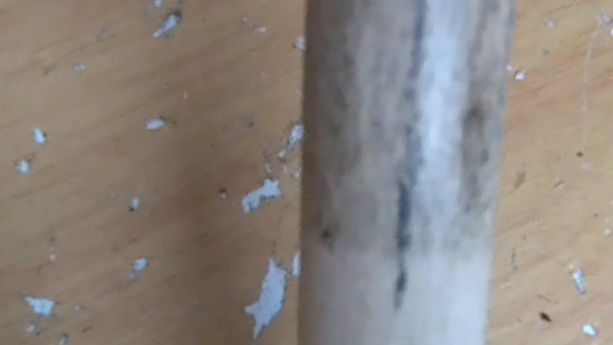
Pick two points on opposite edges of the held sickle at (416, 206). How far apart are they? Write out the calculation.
Physical size ≈ 2.1 cm
Endpoints: (302, 201), (495, 210)
Size in pixels = sqrt((495 - 302)^2 + (210 - 201)^2) = 193 px
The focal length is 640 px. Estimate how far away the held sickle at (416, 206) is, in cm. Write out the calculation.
Distance = focal length * physical size / size in pixels = 640 * 2.1 / 193 = 7.0 cm
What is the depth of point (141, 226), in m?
0.13
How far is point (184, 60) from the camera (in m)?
0.13
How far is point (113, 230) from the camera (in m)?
0.13
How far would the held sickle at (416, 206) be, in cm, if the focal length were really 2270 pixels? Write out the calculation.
Distance = focal length * physical size / size in pixels = 2270 * 2.1 / 193 = 24.7 cm
